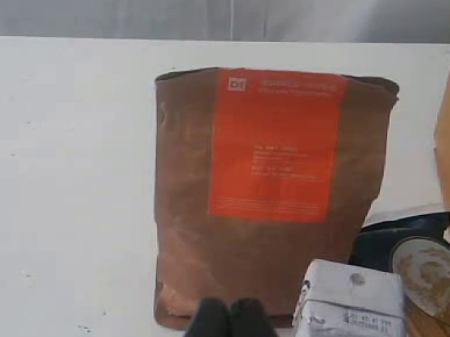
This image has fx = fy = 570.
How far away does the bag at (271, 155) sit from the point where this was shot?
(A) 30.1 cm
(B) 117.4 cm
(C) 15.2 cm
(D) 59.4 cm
A
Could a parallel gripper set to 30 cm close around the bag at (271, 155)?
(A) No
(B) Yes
B
